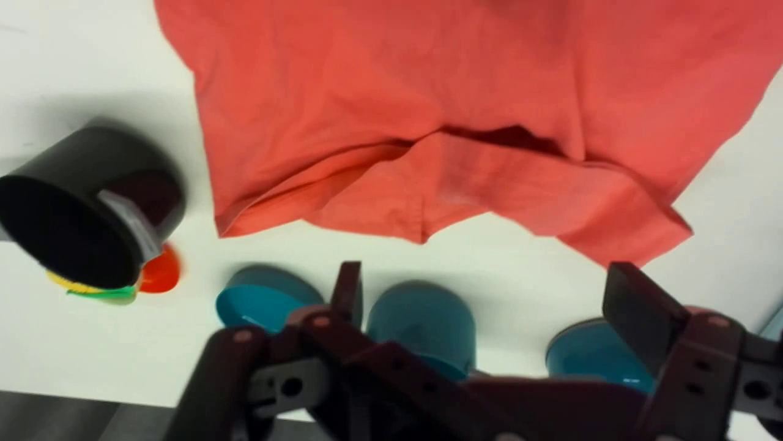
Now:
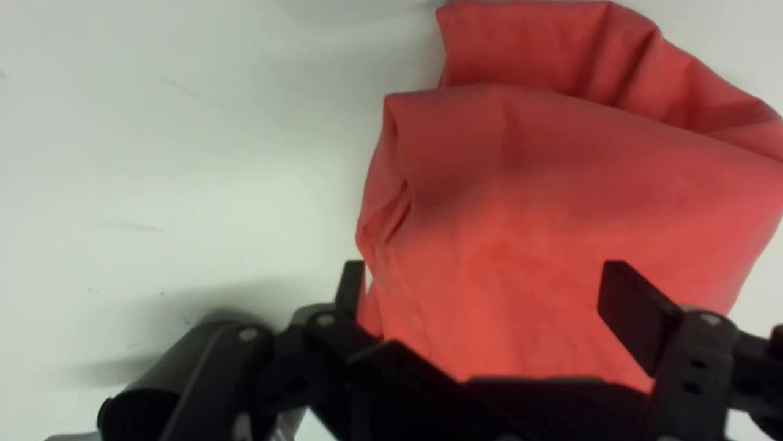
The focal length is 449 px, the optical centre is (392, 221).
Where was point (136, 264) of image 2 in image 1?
[9, 64]
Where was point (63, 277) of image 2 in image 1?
out of view
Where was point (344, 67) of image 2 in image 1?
out of view
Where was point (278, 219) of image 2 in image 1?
[135, 32]
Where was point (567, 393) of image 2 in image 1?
on the gripper
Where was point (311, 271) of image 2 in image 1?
[175, 87]
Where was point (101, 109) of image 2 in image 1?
out of view
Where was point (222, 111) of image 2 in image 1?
out of view
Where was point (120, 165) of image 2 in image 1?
out of view
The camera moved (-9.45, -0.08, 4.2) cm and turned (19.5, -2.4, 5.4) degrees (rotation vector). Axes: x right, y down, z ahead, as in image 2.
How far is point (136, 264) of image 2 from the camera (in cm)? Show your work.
Match in image 1: (9, 64)
Lens distortion: small
Corrected for the turn = (9, 64) rotated by (-19.5, 2.4, -5.4) degrees = (51, 258)
Disparity in x = 51 - 136 = -85 px
Pixels from centre = 51 - 392 = -341 px
Depth = (focal length · move right - pixels from centre · move ahead) / disparity = (449 · (-9.45) - (-341) · 4.2) / (-85) = (-4243.05 - (-1432.2)) / (-85) = -2810.85 / (-85) = 33.1 cm
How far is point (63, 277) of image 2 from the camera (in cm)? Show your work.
Match in image 1: out of view, so can't triangulate
Depth ≈ 34.4 cm
